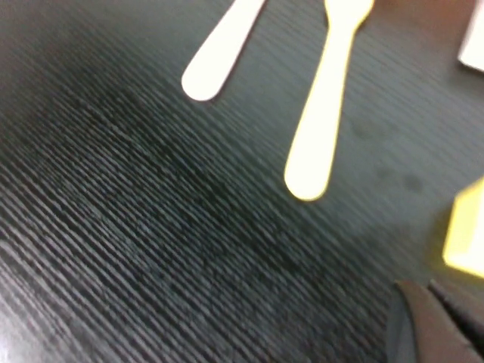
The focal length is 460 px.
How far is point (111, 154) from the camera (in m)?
0.270
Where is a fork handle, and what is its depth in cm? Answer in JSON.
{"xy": [321, 114], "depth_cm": 26.1}
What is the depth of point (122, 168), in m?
0.268
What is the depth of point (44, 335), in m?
0.248
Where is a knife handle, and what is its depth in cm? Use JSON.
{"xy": [219, 52], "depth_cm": 27.9}
